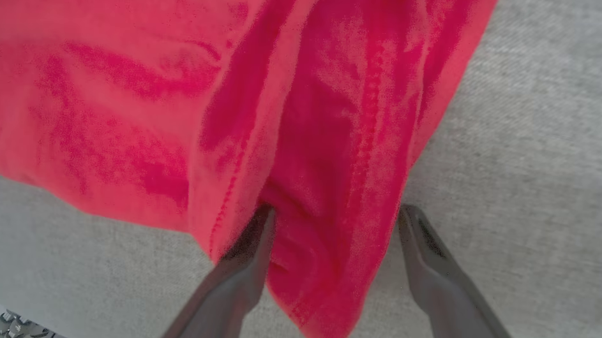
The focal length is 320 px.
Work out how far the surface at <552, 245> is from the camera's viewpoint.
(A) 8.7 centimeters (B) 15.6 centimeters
(A) 8.7 centimeters
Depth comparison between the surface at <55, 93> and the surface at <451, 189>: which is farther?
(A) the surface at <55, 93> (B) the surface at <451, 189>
(A) the surface at <55, 93>
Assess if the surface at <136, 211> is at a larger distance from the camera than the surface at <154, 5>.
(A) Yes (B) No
(A) Yes
